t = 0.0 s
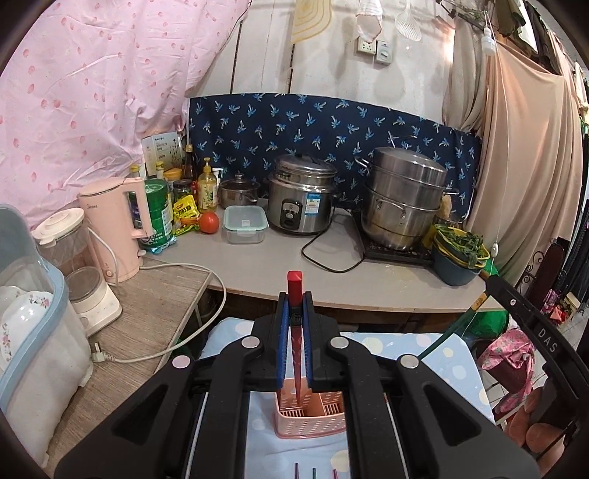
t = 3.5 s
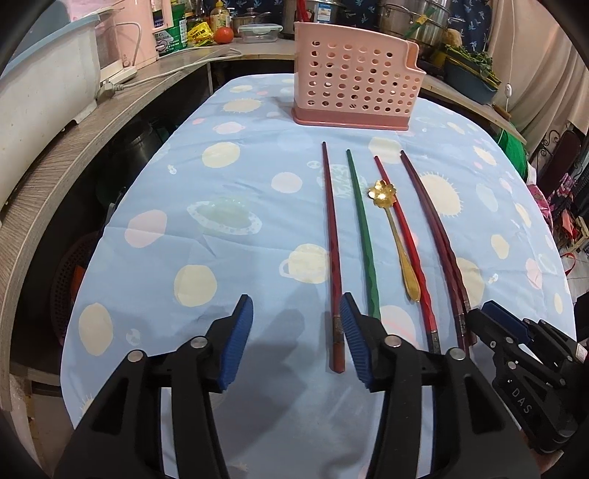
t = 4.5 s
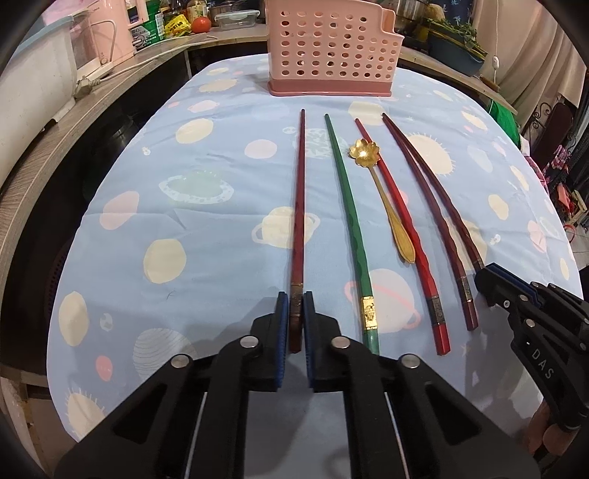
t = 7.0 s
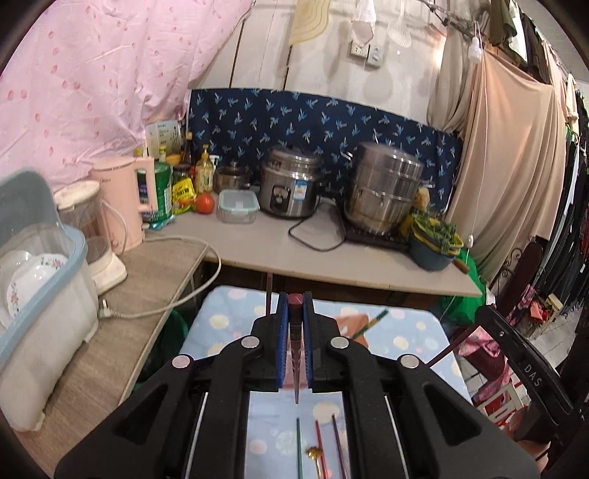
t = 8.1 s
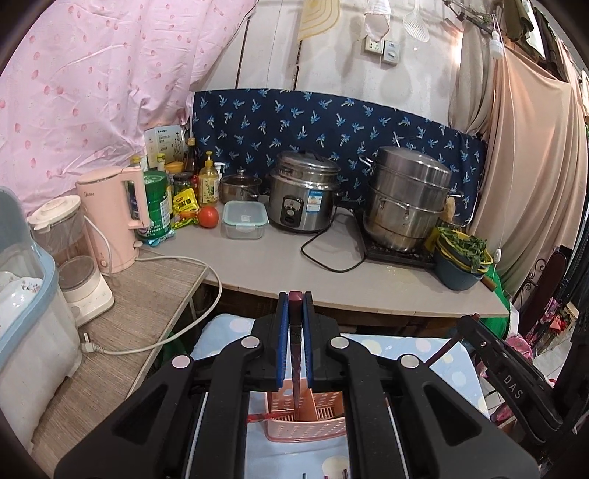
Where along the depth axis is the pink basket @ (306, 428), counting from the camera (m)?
0.217
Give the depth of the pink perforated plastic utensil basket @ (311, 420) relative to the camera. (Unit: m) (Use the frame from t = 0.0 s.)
0.222
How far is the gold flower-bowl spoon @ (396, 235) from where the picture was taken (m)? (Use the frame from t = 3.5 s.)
0.189
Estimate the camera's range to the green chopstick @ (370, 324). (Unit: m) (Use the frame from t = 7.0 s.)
0.312
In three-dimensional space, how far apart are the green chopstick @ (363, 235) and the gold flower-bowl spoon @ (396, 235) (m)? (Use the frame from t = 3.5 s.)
0.033
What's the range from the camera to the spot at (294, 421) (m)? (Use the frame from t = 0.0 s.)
0.221
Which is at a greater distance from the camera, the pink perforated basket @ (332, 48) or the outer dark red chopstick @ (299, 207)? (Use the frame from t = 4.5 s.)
pink perforated basket
